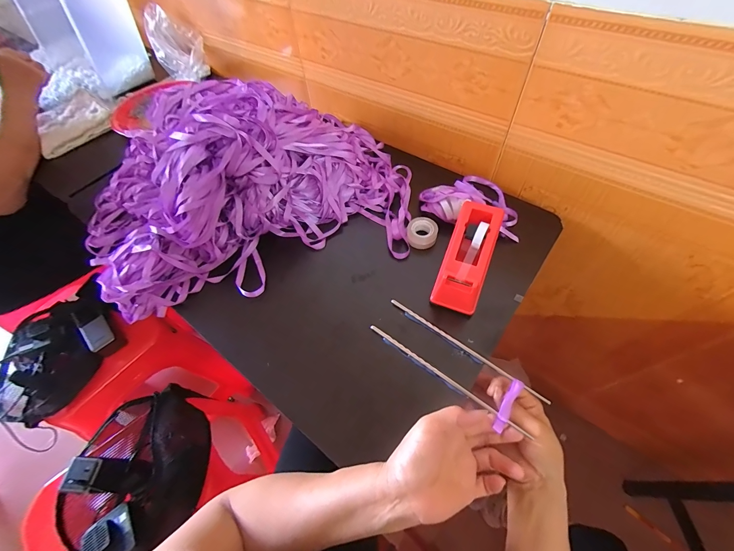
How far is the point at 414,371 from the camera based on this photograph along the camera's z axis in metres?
0.396

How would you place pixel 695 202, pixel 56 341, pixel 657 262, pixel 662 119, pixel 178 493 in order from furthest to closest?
pixel 56 341, pixel 178 493, pixel 657 262, pixel 695 202, pixel 662 119

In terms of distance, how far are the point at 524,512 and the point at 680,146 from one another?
0.476 m

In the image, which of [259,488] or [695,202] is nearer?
[259,488]

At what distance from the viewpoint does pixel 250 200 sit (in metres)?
0.491

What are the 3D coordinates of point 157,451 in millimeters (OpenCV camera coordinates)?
(-403, 338, 599)

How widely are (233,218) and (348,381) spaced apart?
0.988 ft

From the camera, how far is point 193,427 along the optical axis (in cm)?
63.4

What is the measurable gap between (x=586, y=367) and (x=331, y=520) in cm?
86.3

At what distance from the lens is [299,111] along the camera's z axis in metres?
0.555

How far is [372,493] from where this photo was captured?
0.298 metres

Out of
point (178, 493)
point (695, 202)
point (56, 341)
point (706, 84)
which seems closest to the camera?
point (706, 84)

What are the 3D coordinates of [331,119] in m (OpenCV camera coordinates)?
(-0.079, -0.341, 0.682)

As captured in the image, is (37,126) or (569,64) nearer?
(569,64)

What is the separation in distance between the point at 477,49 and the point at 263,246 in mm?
439

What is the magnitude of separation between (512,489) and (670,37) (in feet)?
1.728

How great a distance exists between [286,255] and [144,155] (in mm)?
298

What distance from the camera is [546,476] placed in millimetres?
350

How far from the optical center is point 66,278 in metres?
0.926

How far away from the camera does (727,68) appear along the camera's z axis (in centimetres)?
32.1

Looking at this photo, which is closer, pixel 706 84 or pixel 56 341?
pixel 706 84

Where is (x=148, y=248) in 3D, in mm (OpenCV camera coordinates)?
(-328, -40, 467)

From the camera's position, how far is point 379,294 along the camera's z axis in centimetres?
45.6
